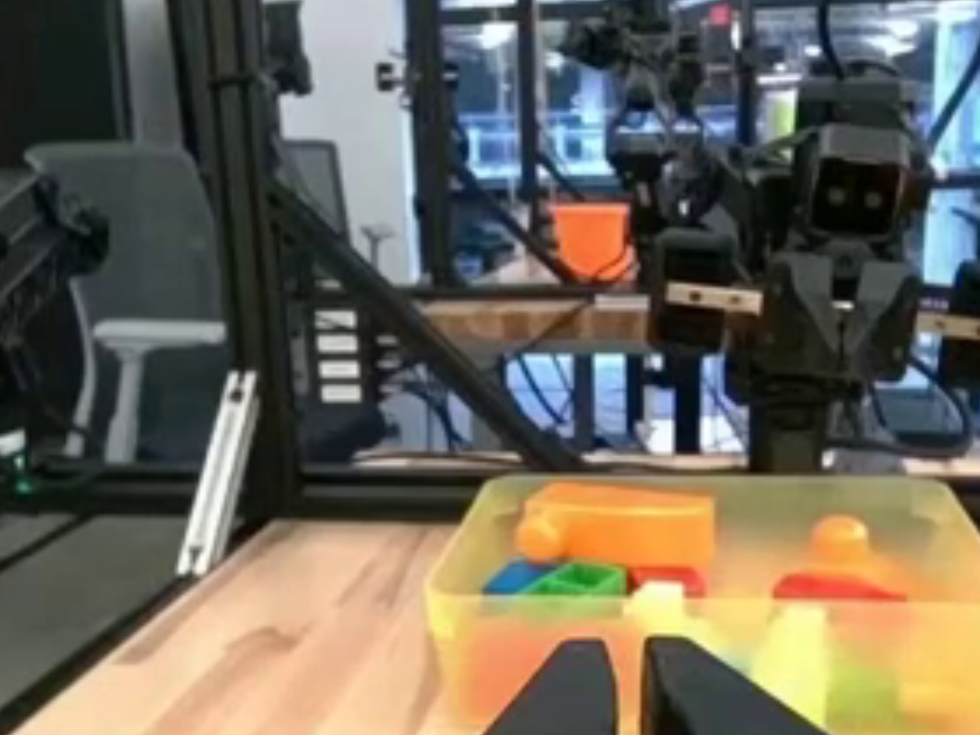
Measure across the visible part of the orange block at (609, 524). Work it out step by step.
True span ≈ 9.9 cm
Opposite edges: (524, 518), (712, 532)
Span in pixels = √((712 − 524)² + (532 − 518)²) = 189 px
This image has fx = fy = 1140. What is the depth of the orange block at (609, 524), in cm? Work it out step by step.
Distance from the camera = focal length × true span / span in pixels = 1140 × 9.9 / 189 = 59.7 cm
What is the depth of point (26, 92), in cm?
328.3
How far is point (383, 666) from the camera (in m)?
0.577
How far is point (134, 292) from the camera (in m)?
2.237
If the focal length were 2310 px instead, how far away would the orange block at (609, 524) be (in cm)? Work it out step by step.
Distance from the camera = focal length × true span / span in pixels = 2310 × 9.9 / 189 = 121.0 cm
